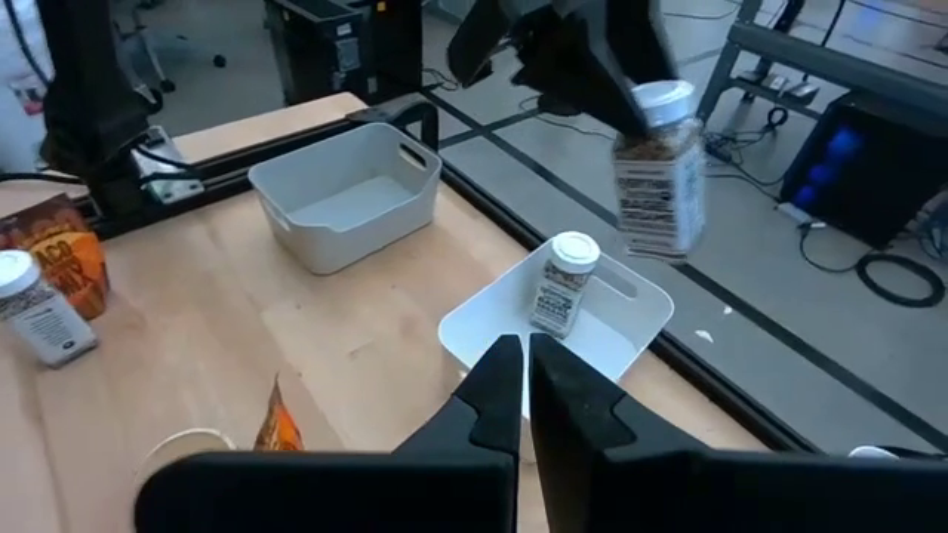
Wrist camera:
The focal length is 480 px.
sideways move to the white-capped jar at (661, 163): 0.094 m to the right
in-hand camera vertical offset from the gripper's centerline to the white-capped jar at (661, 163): 0.017 m up
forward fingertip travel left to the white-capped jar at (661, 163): 0.180 m
